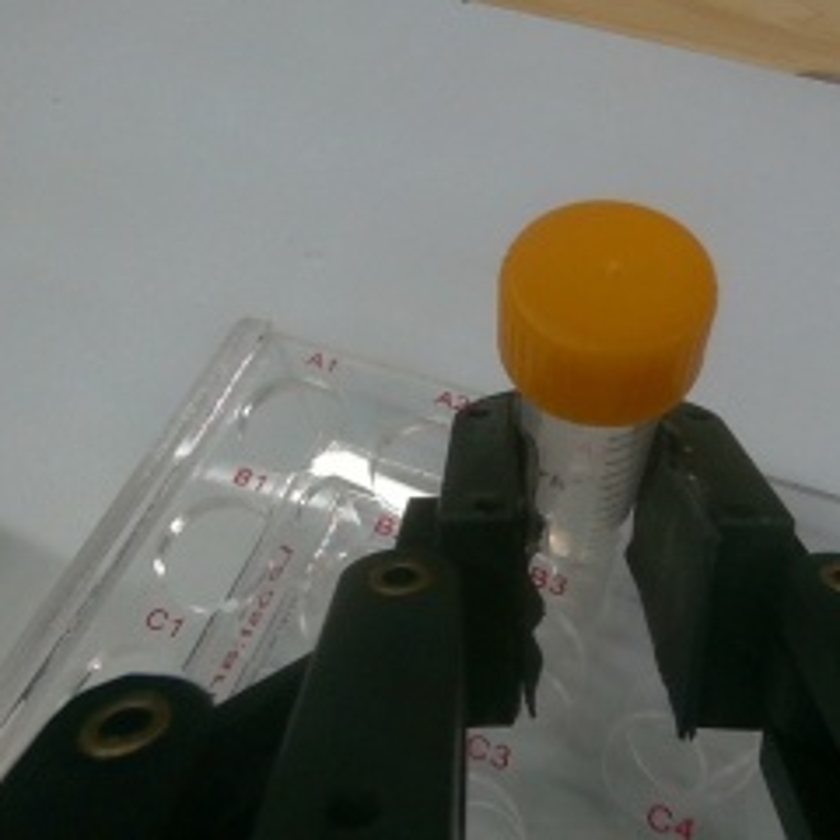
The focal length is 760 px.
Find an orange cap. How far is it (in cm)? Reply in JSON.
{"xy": [607, 288], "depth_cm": 5.9}
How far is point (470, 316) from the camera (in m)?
0.225
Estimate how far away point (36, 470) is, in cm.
20.1
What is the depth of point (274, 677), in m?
0.069
